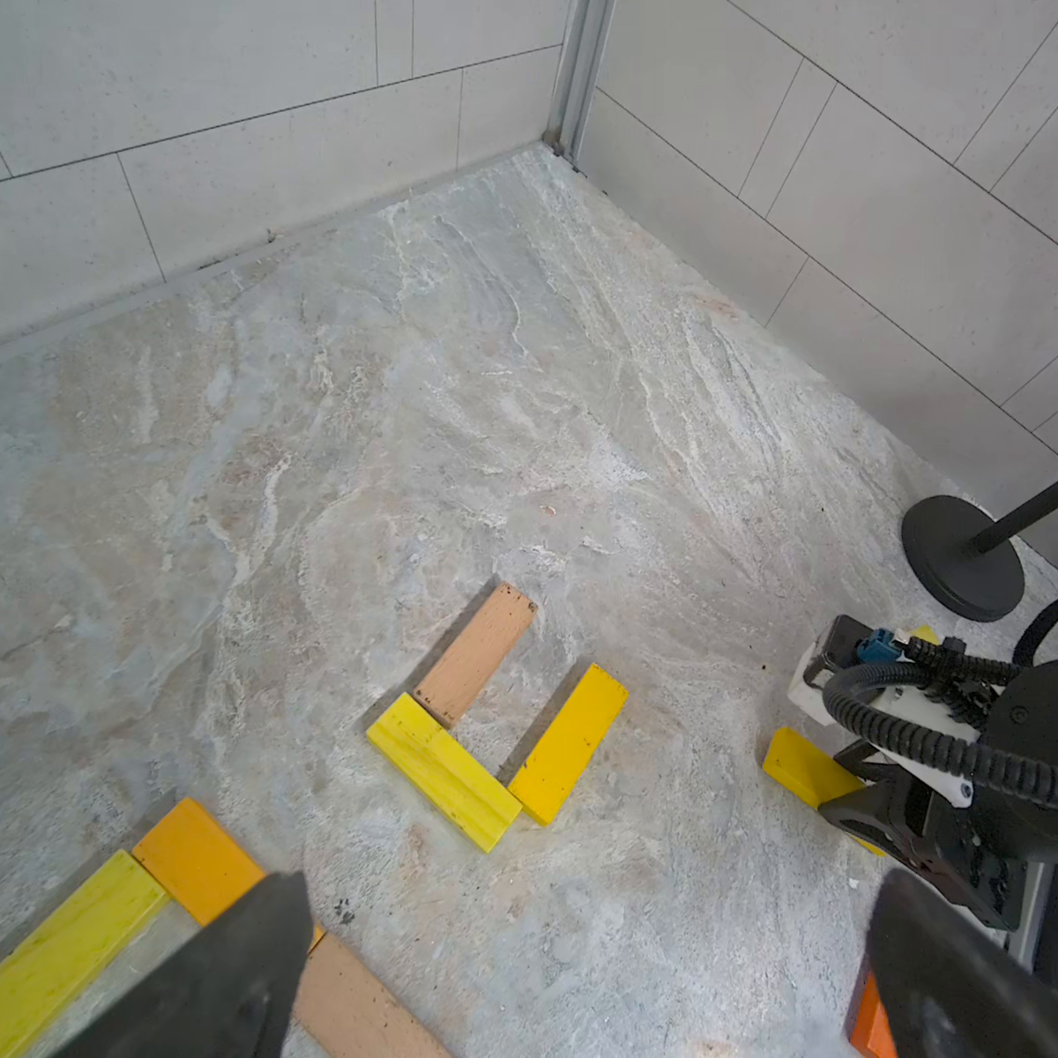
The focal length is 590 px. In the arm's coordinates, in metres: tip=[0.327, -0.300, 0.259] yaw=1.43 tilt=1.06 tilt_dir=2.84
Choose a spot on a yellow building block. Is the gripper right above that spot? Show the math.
Yellow building block: pixel (46, 972)
Spot straight below the gripper: (456, 937)
Error right in the image ≈ -0.165 m
Error up in the image ≈ -0.013 m
Image right, in the arm's axes = (cos(yaw), sin(yaw)) = (cos(1.43), sin(1.43)) = (0.140, 0.990)
Image up, in the arm's axes = (-sin(yaw), cos(yaw)) = (-0.990, 0.140)
Move = error right · image right + error up · image up = -0.165 · (0.140, 0.990) + (-0.013) · (-0.990, 0.140) = (-0.010, -0.165) m
New position = tip + move = (0.327, -0.300) + (-0.010, -0.165) = (0.317, -0.465) m
Distance to move = √((-0.010)² + (-0.165)²) = 0.165 m
Lined up (within 0.02 m)? 0.165 ≥ 0.02, so no
